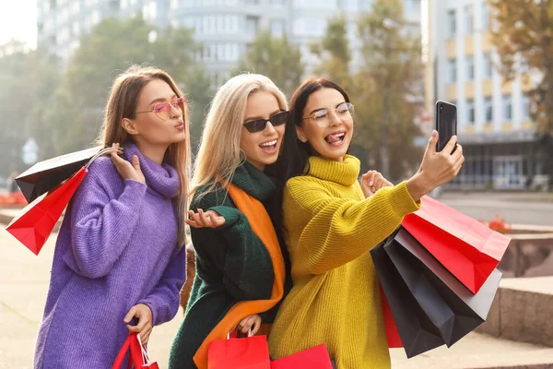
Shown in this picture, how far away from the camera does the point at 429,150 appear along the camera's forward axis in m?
3.03

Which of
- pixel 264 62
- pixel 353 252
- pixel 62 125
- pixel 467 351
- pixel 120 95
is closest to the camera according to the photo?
pixel 353 252

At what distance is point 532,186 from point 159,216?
4707 cm

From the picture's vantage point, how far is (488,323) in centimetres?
746

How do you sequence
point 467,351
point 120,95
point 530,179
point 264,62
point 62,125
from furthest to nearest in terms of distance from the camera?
point 62,125 > point 264,62 > point 530,179 > point 467,351 > point 120,95

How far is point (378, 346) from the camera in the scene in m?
3.46

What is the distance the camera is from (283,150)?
3633 mm

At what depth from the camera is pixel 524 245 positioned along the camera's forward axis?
10188 mm

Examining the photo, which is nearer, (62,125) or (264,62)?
(264,62)

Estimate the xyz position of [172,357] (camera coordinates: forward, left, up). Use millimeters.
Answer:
(3576, 393, -656)

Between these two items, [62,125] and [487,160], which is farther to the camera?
[62,125]

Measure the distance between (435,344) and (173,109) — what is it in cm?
133

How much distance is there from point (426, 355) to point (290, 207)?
3416 millimetres

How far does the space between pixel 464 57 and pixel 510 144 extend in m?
7.05

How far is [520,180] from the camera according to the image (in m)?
55.7

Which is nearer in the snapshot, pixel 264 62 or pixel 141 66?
pixel 141 66

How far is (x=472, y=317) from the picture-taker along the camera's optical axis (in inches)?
132

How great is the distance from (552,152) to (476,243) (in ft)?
130

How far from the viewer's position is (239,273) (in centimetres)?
333

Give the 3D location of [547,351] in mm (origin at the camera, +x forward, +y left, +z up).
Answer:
(5828, -1673, -1029)

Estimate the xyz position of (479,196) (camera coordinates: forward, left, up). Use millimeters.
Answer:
(47688, -10283, -583)

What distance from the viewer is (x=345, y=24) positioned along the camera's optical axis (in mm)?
47094

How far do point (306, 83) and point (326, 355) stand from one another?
1090 millimetres
